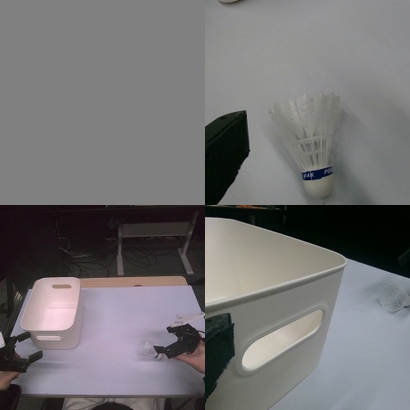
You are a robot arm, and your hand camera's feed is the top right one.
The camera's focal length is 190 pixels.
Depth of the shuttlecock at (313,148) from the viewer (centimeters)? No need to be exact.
14
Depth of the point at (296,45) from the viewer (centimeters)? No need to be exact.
25
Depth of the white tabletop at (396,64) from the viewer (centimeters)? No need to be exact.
21
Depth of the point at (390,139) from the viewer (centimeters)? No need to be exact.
17
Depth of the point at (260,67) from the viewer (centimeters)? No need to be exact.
24
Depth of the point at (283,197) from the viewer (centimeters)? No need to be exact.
16
